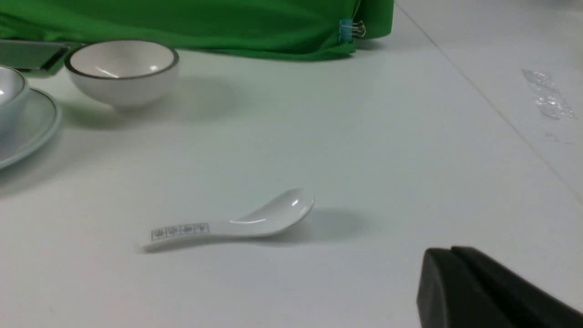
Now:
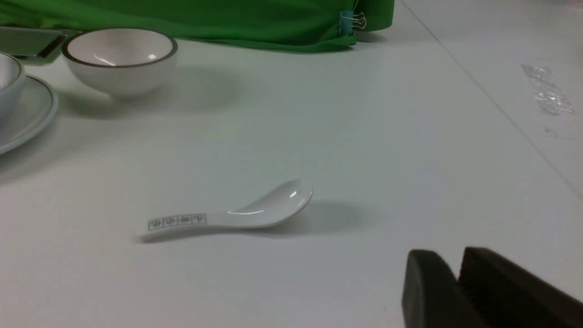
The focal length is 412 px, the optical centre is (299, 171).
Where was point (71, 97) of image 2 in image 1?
[74, 109]
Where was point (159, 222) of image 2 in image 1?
[162, 232]
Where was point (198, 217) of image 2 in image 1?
[201, 227]
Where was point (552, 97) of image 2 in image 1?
[552, 102]
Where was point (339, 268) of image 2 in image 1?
[342, 276]
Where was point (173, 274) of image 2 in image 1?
[176, 284]
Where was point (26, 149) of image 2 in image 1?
[30, 161]
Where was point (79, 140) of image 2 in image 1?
[82, 152]
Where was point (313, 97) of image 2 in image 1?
[314, 105]
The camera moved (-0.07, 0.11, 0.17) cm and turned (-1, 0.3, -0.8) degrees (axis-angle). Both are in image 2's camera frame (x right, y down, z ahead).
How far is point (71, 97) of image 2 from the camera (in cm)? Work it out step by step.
Same point in image 1: (74, 109)
Lens distortion: small
With the camera's turn undone = (74, 109) rotated by (1, -0.3, 0.8) degrees = (71, 98)
Shift in y = 98 − 97 = 1 px, too small to triangulate
Depth by eye ≈ 44.7 cm
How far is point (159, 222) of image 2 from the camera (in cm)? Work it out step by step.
Same point in image 1: (162, 232)
Lens distortion: small
With the camera's turn undone = (162, 232) rotated by (1, -0.3, 0.8) degrees = (159, 223)
Shift in y = 223 − 222 = 1 px, too small to triangulate
Depth by eye ≈ 30.3 cm
